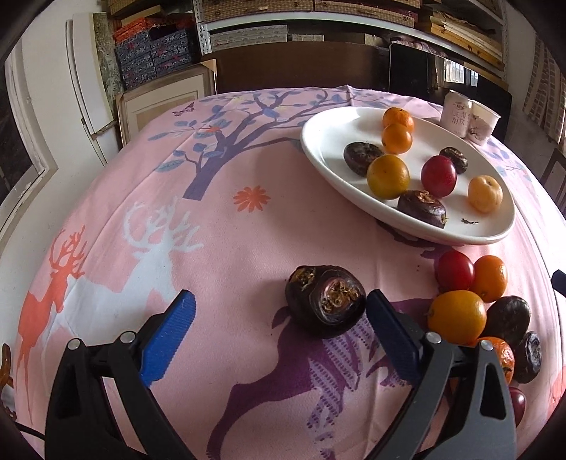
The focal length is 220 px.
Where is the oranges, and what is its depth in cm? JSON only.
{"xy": [388, 176], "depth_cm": 14.9}
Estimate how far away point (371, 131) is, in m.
0.259
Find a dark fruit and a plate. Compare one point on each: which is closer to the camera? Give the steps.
Dark fruit: at (325, 301), depth ≈ 10.4 cm
Plate: at (318, 142), depth ≈ 21.3 cm
Depths: 10.4 < 21.3
Closer to the camera: dark fruit
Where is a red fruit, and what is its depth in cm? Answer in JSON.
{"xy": [439, 176], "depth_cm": 15.3}
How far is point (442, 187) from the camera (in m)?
0.155
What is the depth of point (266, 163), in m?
0.225
